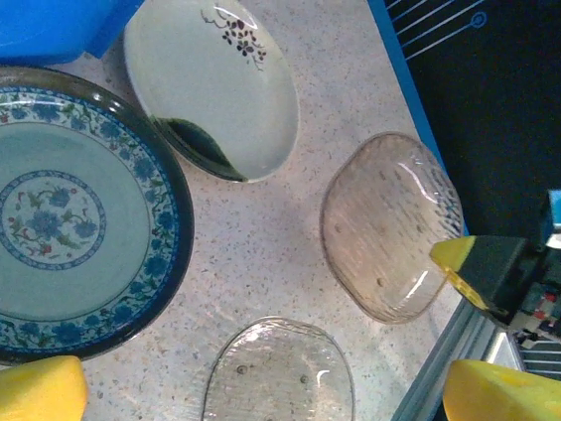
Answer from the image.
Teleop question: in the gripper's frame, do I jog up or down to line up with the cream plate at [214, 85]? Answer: up
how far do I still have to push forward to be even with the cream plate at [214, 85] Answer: ~24.8 cm
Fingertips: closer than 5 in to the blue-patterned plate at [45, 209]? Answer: no
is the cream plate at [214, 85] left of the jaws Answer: yes
